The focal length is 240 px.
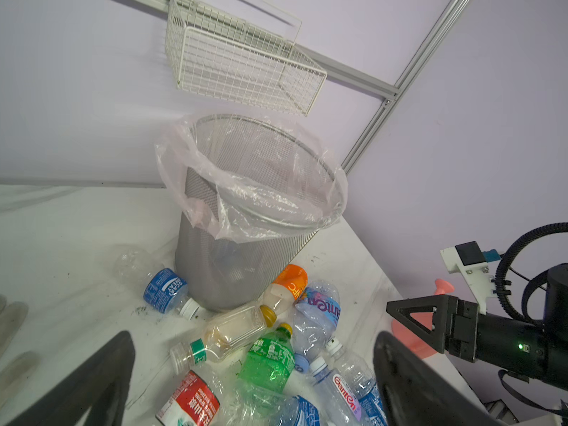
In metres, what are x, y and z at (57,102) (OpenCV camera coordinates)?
(-0.438, -0.199, 0.411)

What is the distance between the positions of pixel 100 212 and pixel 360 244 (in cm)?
76.6

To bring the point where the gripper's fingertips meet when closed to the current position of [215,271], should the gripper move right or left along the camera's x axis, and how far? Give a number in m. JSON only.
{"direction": "left", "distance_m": 0.103}

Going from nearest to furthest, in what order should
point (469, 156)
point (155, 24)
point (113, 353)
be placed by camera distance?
point (113, 353) < point (155, 24) < point (469, 156)

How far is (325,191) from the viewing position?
0.412m

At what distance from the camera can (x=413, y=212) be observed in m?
0.804

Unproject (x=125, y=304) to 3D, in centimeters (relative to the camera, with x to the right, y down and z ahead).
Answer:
(-28.3, 15.2, 39.7)

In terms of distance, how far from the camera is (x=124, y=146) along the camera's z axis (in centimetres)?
52.6

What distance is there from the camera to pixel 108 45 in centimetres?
39.3

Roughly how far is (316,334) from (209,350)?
0.699 ft

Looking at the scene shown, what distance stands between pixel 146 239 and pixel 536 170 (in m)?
0.873

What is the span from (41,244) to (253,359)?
0.434m

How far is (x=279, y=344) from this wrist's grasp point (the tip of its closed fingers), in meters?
0.378

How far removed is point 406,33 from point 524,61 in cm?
26.1

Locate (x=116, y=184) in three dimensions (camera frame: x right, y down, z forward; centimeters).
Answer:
(-43.2, -6.8, 57.0)

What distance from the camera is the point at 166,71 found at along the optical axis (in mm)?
467

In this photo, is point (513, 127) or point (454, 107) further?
point (454, 107)

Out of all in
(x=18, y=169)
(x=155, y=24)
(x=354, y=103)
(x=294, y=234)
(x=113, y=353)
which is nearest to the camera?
(x=113, y=353)

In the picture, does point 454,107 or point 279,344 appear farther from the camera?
point 454,107

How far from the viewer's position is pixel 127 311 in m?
0.393

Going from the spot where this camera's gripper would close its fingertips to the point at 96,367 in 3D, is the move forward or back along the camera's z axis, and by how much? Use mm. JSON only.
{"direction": "back", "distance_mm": 26}

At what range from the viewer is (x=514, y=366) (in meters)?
0.308

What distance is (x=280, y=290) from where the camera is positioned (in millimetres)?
517

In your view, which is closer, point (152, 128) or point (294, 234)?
point (294, 234)

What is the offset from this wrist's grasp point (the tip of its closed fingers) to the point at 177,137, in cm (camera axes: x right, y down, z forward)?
(-12.3, -13.8, 19.3)

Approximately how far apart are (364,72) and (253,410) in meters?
0.784

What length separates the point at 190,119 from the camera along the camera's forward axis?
0.341m
